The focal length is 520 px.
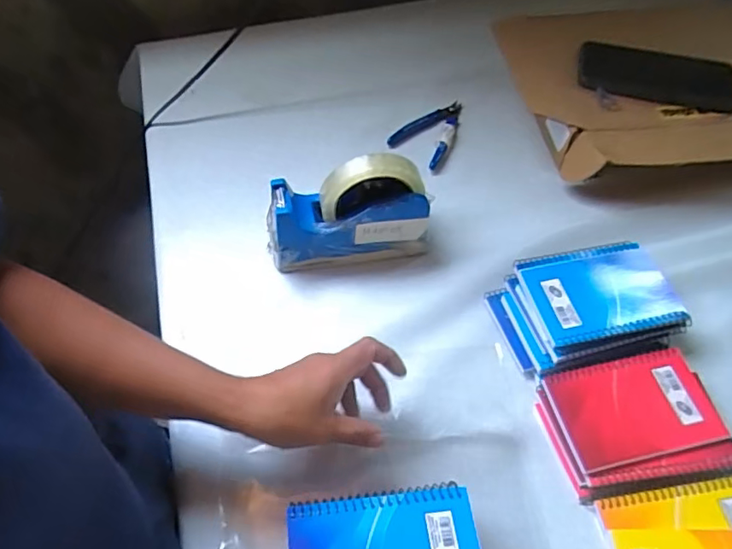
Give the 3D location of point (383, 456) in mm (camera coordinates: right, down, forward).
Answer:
(14, 156, 452)

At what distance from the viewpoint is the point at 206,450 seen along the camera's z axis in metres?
0.440

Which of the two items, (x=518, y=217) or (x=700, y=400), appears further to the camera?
(x=518, y=217)

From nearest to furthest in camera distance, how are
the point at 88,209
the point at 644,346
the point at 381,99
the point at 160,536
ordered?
1. the point at 160,536
2. the point at 644,346
3. the point at 381,99
4. the point at 88,209

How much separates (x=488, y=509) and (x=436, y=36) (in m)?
0.604

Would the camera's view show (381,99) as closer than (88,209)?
Yes

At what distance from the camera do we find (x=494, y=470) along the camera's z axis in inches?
17.48

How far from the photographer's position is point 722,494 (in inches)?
17.19

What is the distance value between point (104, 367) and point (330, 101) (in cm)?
45.8

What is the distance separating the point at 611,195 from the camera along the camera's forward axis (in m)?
0.625

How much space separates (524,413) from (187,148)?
485mm

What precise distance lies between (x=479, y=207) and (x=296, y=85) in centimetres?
30.8

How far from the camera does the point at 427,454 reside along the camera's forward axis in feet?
1.482

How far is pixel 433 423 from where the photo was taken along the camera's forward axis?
1.528ft

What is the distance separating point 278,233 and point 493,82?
1.237 ft

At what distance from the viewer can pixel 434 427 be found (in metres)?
0.464

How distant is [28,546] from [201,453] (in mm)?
231

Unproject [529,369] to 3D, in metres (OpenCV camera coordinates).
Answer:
(0.150, 0.087, 0.491)

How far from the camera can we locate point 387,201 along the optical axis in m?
0.499

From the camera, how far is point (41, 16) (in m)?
0.757

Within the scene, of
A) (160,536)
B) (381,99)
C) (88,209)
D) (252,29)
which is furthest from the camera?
(88,209)

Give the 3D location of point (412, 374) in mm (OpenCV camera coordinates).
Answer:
(43, 94, 494)

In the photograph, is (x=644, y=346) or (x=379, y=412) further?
(x=644, y=346)
